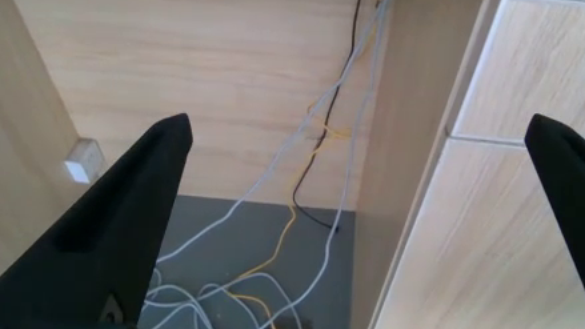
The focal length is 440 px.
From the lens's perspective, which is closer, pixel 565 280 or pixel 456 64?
pixel 456 64

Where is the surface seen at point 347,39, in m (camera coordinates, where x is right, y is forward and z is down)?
(0.110, 0.865, -0.247)

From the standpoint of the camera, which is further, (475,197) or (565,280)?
(565,280)

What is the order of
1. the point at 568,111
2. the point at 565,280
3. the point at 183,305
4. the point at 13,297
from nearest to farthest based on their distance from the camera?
the point at 13,297 → the point at 568,111 → the point at 565,280 → the point at 183,305

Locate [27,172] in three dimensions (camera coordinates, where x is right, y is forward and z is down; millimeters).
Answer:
(-584, 1041, 17)

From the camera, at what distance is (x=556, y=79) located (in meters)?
0.278

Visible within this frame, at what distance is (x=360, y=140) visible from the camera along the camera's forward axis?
106.6 cm

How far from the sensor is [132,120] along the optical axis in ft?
3.773

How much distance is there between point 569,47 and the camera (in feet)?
0.850

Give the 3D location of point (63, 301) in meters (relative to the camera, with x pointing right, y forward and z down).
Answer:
(-0.037, 0.076, 0.022)

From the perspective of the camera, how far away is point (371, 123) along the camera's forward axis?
3.301ft

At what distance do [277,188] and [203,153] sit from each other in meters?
0.225

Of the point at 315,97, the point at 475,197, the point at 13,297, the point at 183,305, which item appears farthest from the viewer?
the point at 183,305

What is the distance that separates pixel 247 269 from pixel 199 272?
12.4 cm

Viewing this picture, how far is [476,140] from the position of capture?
1.088 ft

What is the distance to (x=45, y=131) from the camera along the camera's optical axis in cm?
108.0

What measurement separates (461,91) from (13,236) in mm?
1049

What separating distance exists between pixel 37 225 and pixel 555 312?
3.542 ft

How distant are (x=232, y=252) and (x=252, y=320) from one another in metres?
0.191

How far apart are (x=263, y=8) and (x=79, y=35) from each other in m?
0.415

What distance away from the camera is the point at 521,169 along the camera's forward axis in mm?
349

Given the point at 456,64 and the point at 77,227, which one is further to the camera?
the point at 456,64

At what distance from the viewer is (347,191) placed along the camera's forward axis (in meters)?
1.219
